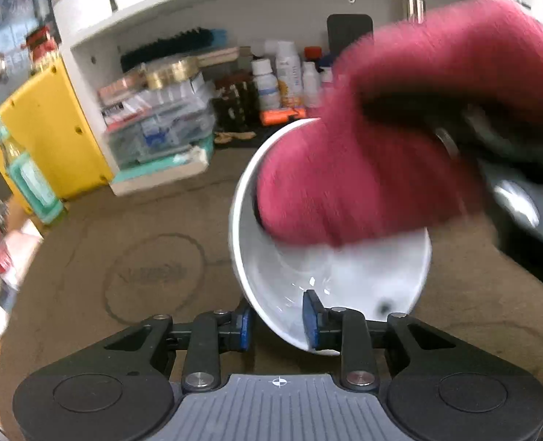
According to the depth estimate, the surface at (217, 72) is 39 cm from the camera.
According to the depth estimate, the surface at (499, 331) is 13 cm from the camera.
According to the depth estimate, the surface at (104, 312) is 20 cm from the camera.
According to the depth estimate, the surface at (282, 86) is 41 cm from the camera.
